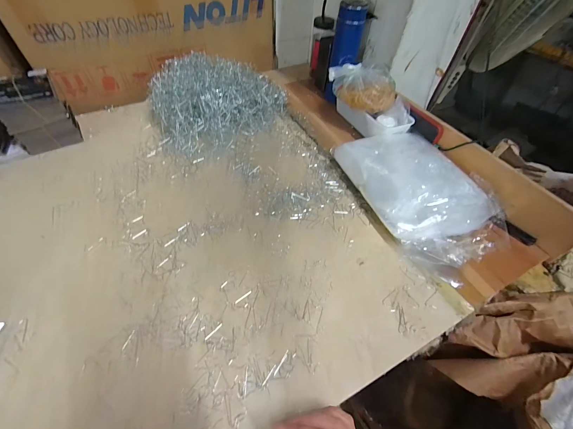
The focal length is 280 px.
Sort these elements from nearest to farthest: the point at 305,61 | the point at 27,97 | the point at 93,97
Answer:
the point at 27,97
the point at 93,97
the point at 305,61

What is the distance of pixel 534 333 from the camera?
0.447 meters

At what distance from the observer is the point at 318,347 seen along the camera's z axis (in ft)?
1.216

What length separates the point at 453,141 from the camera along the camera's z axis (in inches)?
22.25

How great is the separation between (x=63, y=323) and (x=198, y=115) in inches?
17.33

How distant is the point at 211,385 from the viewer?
0.337 metres

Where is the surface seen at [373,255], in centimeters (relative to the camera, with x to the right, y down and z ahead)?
(14.5, 6.8, 46.2)

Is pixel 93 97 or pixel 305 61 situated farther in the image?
pixel 305 61

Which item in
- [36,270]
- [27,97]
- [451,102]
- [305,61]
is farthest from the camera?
[451,102]

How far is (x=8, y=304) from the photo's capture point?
15.31 inches

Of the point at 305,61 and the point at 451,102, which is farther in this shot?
the point at 451,102

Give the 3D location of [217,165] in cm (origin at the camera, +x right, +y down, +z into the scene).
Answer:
(-14.4, -10.3, 58.2)

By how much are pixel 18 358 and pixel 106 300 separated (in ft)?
0.357

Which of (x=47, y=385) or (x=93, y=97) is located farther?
(x=93, y=97)

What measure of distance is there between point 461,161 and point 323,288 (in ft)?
1.308

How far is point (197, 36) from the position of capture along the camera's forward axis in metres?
0.684

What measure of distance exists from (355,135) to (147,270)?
53.0 cm

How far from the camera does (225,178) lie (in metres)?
0.557

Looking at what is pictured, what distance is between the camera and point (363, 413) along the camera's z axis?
82.8 centimetres

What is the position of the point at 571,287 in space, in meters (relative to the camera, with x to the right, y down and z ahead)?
(0.574, 0.147, 0.560)

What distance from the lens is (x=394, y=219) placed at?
1.550ft

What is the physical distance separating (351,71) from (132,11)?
0.485 metres

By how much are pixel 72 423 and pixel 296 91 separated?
78.7cm
